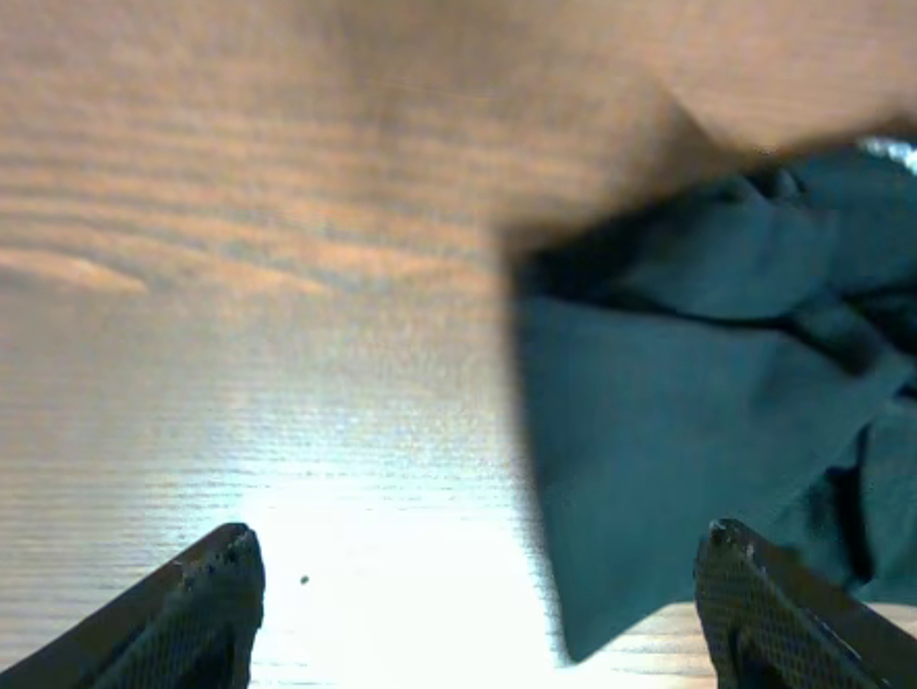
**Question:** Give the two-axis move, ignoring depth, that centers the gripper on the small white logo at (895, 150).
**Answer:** 192 mm right, then 5 mm up

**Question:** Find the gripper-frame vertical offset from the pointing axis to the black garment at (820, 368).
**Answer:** 81 mm down

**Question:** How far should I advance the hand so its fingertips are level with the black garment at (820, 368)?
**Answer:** Approx. 191 mm

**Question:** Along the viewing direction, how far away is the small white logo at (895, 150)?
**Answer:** Approx. 311 mm

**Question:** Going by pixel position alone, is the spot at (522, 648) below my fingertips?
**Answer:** Yes

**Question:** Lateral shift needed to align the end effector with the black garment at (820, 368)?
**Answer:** 152 mm right

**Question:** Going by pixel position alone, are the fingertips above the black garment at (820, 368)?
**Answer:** No

